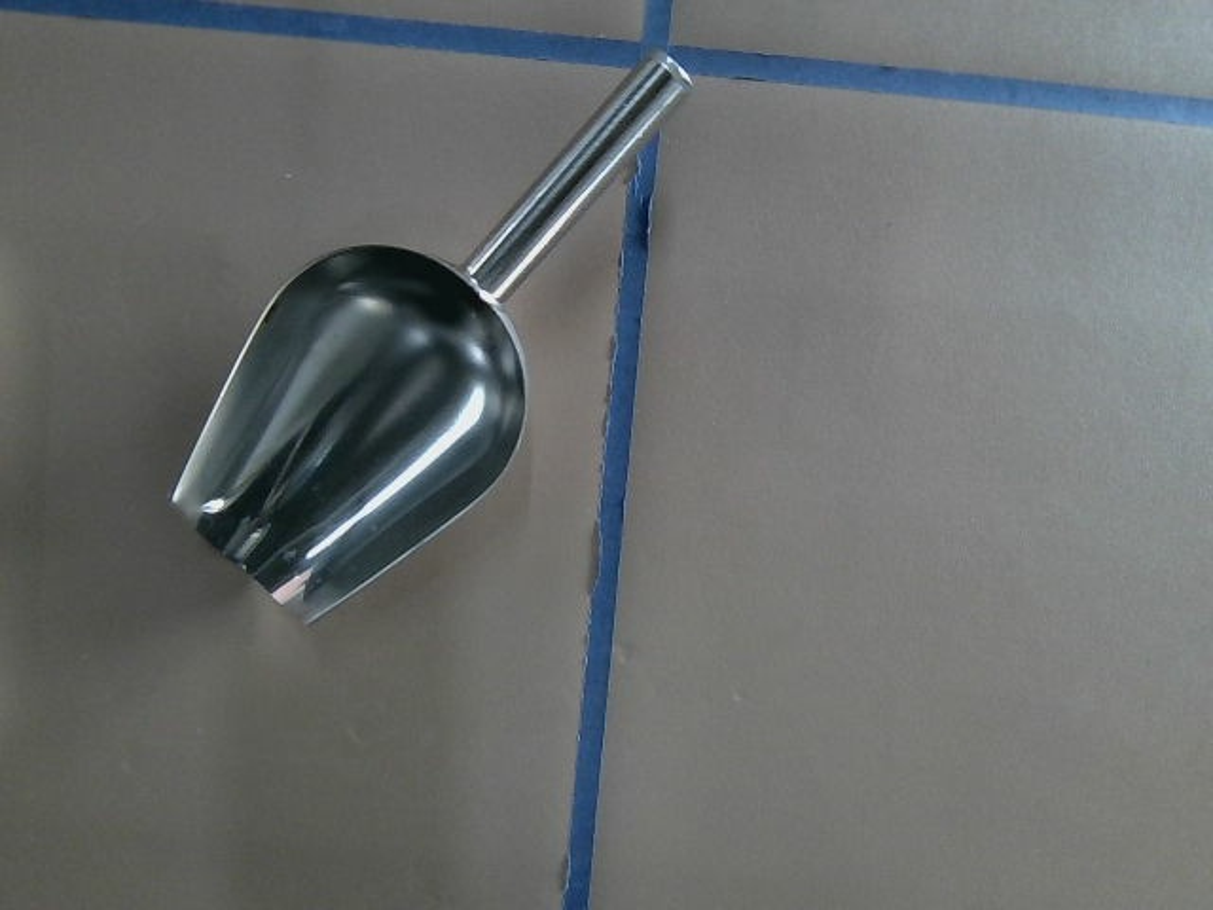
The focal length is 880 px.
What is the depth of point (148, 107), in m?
0.33
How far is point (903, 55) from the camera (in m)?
0.33
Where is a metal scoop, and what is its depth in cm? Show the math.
Location: (361, 438)
Endpoints: (221, 552), (690, 83)
Size in the image = √((690 - 221)² + (552 - 83)²) = 663 px
Physical size ≈ 23.3 cm
Distance from the camera = focal length · physical size / size in the image = 880 · 23.3 / 663 = 30.9 cm
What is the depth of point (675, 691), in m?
0.35
